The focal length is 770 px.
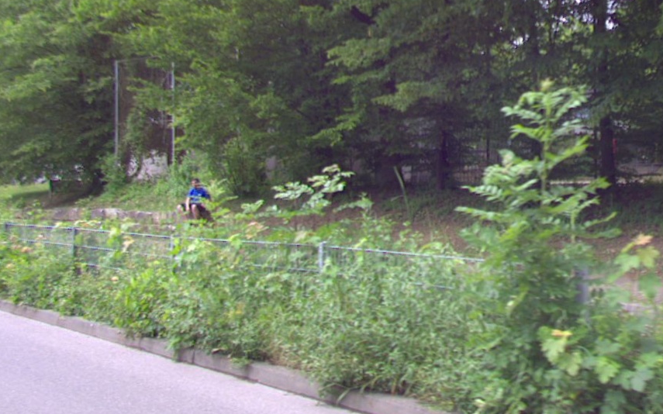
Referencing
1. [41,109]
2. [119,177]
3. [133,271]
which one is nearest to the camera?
[133,271]

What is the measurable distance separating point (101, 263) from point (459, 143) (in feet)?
33.7

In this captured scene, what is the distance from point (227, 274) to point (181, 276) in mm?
925

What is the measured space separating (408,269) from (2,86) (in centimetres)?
2529

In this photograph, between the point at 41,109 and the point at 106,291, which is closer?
the point at 106,291

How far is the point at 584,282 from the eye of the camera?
33.0 ft

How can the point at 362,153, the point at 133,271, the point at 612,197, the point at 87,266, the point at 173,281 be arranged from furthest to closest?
the point at 362,153, the point at 612,197, the point at 87,266, the point at 133,271, the point at 173,281

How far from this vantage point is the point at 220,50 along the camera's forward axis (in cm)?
1761

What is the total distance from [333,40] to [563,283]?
339 inches

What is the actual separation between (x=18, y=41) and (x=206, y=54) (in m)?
12.9

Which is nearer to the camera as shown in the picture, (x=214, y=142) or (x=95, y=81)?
(x=214, y=142)

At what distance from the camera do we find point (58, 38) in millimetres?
27090

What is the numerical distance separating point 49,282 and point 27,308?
349mm

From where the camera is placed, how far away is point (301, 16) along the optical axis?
51.5 ft

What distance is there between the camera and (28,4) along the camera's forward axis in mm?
29940

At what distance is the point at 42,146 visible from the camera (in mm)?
27574

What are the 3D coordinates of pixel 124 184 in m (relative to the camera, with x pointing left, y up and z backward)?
(6.58, 0.74, -27.13)

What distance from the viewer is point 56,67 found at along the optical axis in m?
29.4

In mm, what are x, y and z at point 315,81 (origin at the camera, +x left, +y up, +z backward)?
(329, 2914, -18647)

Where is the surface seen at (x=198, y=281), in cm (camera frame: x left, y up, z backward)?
(117, -66, -752)

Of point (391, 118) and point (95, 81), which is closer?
point (391, 118)

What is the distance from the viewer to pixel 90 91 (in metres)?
26.7

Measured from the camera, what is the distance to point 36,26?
1105 inches
